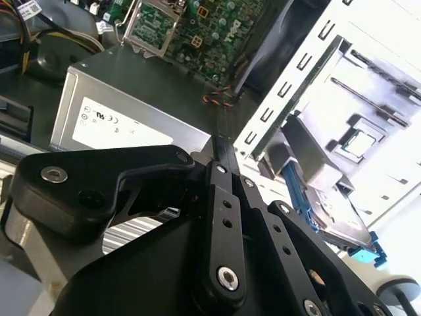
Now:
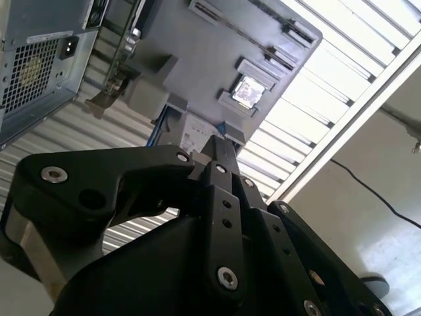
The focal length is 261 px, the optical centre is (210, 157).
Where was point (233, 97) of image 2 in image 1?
[345, 148]
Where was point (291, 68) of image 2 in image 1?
[405, 125]
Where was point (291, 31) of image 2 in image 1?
[411, 96]
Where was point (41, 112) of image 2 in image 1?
hidden
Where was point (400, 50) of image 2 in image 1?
out of view
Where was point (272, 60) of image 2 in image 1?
[389, 120]
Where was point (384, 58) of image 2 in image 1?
out of view
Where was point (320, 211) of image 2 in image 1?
hidden
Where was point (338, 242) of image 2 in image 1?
hidden
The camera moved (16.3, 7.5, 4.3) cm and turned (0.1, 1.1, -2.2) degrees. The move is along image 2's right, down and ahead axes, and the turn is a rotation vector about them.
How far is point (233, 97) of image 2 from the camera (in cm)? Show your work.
In image 1: (345, 148)
Lens distortion: small
Corrected for the turn = (345, 148) rotated by (-0.1, -1.1, 2.2) degrees = (339, 154)
Disparity in x = 339 - 233 = 106 px
Pixels from centre = 339 - 210 = 129 px
Depth = (focal length × move right - pixels from centre × move ahead) / disparity = (261 × 16.3 - 129 × 4.3) / 106 = (4254.3 - 554.7) / 106 = 3699.6 / 106 = 34.9 cm
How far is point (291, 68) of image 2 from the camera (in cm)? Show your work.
In image 1: (405, 125)
Lens distortion: small
Corrected for the turn = (405, 125) rotated by (-0.1, -1.1, 2.2) degrees = (398, 133)
Disparity in x = 398 - 291 = 107 px
Pixels from centre = 398 - 210 = 188 px
Depth = (focal length × move right - pixels from centre × move ahead) / disparity = (261 × 16.3 - 188 × 4.3) / 107 = (4254.3 - 808.4) / 107 = 3445.9 / 107 = 32.2 cm
